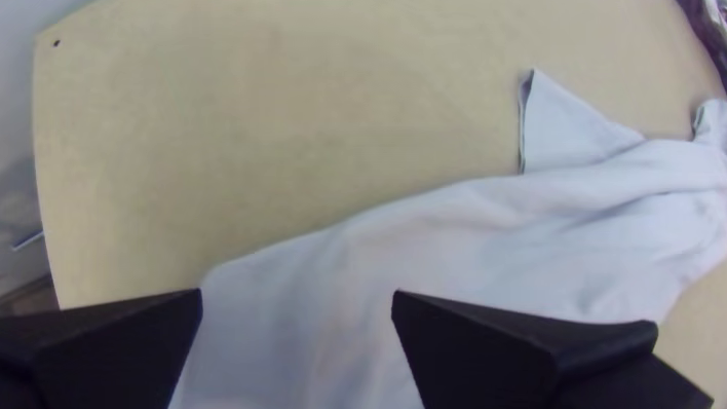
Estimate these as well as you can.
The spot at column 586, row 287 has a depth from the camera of 205 millimeters.
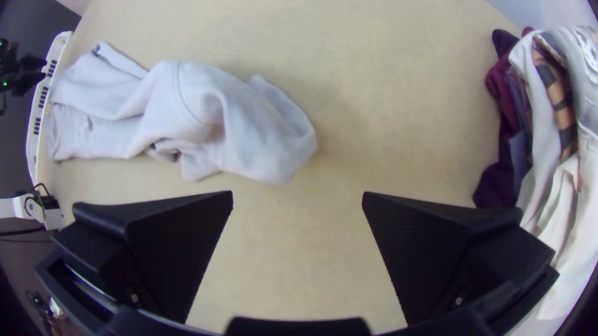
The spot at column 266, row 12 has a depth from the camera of 209 millimeters.
